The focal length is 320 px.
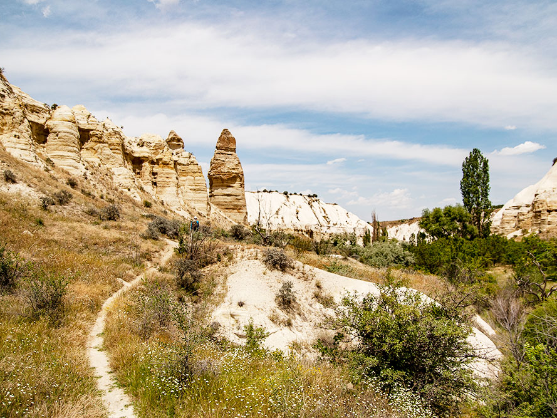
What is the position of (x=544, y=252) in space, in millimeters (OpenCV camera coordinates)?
(18282, 3015, 21817)

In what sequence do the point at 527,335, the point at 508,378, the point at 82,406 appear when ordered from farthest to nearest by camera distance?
the point at 527,335, the point at 508,378, the point at 82,406

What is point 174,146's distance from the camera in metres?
41.5

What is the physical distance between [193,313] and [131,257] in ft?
18.0

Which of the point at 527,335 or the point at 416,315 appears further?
the point at 527,335

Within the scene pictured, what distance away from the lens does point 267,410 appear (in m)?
4.43

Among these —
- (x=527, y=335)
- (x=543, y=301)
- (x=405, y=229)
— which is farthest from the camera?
(x=405, y=229)

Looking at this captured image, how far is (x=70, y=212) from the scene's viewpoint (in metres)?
17.3

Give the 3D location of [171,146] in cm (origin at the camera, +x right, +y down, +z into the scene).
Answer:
(-1356, -798, 4136)

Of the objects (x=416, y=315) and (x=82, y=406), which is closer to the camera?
(x=82, y=406)

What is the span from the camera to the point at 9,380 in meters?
4.03

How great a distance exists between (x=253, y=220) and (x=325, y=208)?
23.3m

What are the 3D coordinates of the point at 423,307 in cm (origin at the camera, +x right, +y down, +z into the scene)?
(351, 237, 771)

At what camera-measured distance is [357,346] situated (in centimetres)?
787

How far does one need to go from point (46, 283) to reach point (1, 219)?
7.46 metres

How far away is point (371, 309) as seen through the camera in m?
7.91

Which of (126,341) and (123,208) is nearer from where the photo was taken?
(126,341)

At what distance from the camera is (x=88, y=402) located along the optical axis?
4.21m

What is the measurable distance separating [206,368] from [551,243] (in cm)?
2780

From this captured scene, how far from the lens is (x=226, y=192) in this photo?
41.3 metres

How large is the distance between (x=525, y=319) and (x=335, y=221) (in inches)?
2415

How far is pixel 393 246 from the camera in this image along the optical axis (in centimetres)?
2648

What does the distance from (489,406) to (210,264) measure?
10.6m
